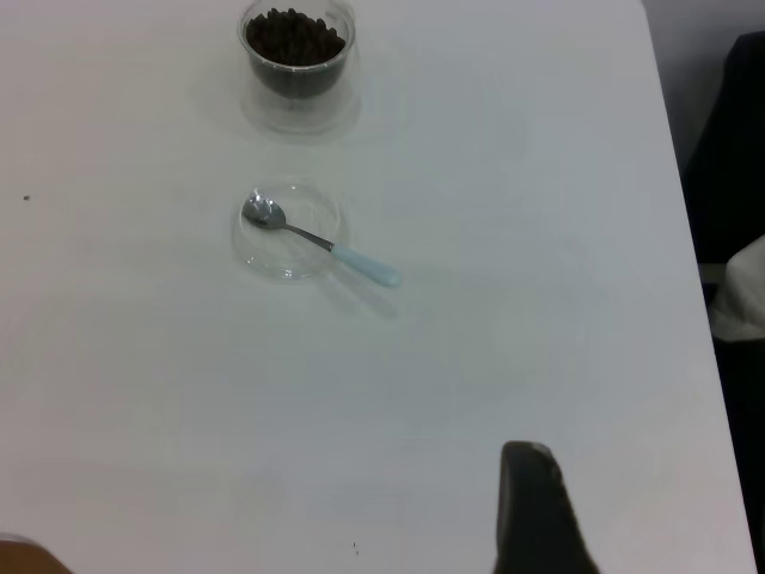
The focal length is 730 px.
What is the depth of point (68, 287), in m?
0.505
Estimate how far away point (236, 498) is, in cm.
44.4
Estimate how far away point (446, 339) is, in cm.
51.1
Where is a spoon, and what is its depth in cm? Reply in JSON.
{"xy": [261, 212], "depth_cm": 54.7}
